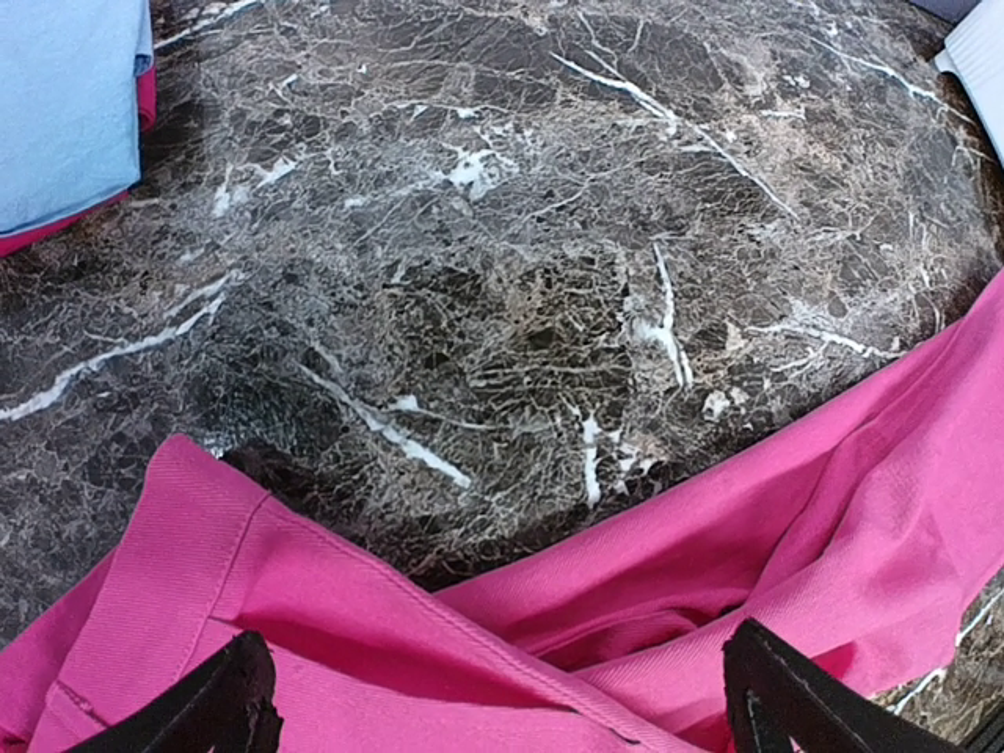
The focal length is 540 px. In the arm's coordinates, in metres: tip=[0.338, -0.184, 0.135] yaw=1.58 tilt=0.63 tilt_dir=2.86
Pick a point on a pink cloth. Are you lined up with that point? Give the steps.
Pink cloth: at (849, 532)
Spot straight below the gripper: (439, 565)
Offset right in the image ≈ 0.165 m
Offset up in the image ≈ 0.003 m
Image right, in the arm's axes = (cos(yaw), sin(yaw)) = (cos(1.58), sin(1.58)) = (-0.009, 1.000)
Image up, in the arm's axes = (-sin(yaw), cos(yaw)) = (-1.000, -0.009)
Move = offset right × image right + offset up × image up = 0.165 × (-0.009, 1.000) + 0.003 × (-1.000, -0.009) = (-0.004, 0.165) m
Goal = tip + move = (0.338, -0.184) + (-0.004, 0.165) = (0.334, -0.019) m
Distance to move = √((-0.004)² + 0.165²) = 0.165 m
Lined up (within 0.02 m)? 0.165 ≥ 0.02, so no
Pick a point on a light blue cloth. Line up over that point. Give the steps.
Light blue cloth: at (74, 55)
Spot straight below the gripper: (439, 565)
Offset right in the image ≈ -0.174 m
Offset up in the image ≈ 0.210 m
Image right, in the arm's axes = (cos(yaw), sin(yaw)) = (cos(1.58), sin(1.58)) = (-0.009, 1.000)
Image up, in the arm's axes = (-sin(yaw), cos(yaw)) = (-1.000, -0.009)
Move = offset right × image right + offset up × image up = -0.174 × (-0.009, 1.000) + 0.210 × (-1.000, -0.009) = (-0.208, -0.176) m
Goal = tip + move = (0.338, -0.184) + (-0.208, -0.176) = (0.130, -0.360) m
Distance to move = √((-0.208)² + (-0.176)²) = 0.272 m
Lined up before the move (within 0.02 m)? 0.272 ≥ 0.02, so no
